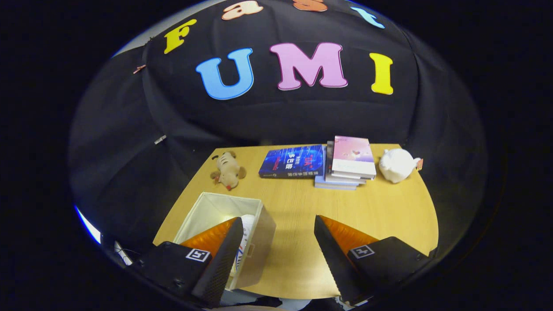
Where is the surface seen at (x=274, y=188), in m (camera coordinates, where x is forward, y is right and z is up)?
(0.562, -0.007, -0.151)

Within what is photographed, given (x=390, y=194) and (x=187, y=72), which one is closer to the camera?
(x=390, y=194)

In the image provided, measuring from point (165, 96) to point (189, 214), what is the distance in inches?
38.72

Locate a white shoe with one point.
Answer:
(247, 232)

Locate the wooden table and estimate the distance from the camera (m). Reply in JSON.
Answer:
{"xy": [301, 205], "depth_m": 0.469}

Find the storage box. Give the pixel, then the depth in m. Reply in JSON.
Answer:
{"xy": [200, 214], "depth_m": 0.352}

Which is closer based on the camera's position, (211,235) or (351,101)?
(211,235)

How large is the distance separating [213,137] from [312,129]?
67.8 centimetres

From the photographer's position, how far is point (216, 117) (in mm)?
833

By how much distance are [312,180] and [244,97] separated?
600 millimetres

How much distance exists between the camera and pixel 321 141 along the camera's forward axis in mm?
836

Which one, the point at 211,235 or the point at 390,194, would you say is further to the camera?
the point at 390,194

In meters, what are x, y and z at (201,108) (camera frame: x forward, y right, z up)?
(0.798, -0.480, 0.353)

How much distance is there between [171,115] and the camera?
83.5cm

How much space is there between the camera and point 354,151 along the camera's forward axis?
1.732 ft

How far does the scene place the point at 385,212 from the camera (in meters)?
0.352

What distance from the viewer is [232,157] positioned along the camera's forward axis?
72.5cm

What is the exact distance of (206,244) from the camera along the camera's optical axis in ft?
0.264

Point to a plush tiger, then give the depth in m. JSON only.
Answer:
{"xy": [228, 171], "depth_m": 0.620}

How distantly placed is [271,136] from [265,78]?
1.280ft

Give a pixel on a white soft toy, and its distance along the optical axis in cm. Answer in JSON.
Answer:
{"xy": [396, 164], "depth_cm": 40.5}

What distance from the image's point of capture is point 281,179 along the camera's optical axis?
1.967ft

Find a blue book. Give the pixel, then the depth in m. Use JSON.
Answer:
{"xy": [292, 161], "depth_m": 0.599}
